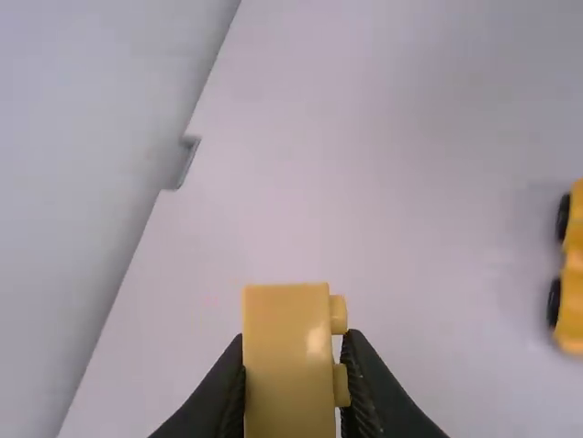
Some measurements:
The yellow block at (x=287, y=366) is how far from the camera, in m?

0.077 meters

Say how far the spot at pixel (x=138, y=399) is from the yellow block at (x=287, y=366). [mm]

303 millimeters

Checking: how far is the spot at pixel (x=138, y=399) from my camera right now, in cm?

31.7 centimeters

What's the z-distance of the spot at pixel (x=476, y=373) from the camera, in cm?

20.2 centimeters

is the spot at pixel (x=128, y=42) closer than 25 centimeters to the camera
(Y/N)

N

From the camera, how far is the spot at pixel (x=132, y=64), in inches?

14.8 inches

